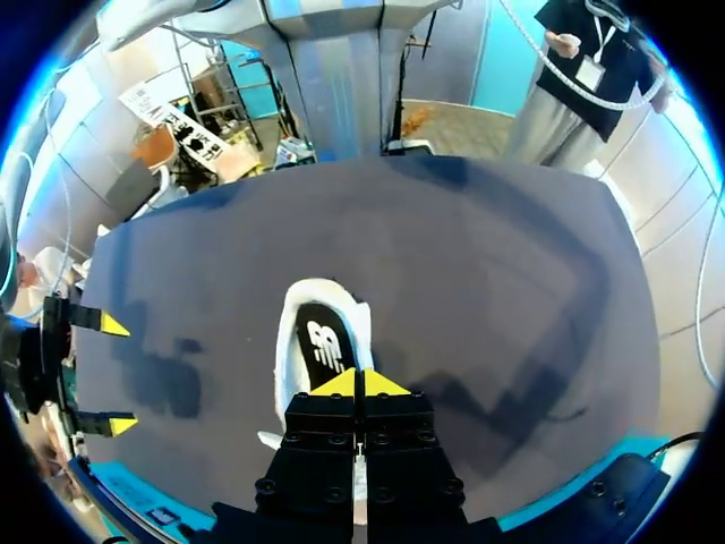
Input: Roughly how far is pixel (337, 139) from pixel (505, 195) in the actual scene? [cm]
Output: 52.9
Input: So which is further, pixel (505, 195) or pixel (425, 329)?
Output: pixel (505, 195)
Input: What depth would a depth sensor at the camera report for pixel (337, 139)? [cm]
Output: 65.7
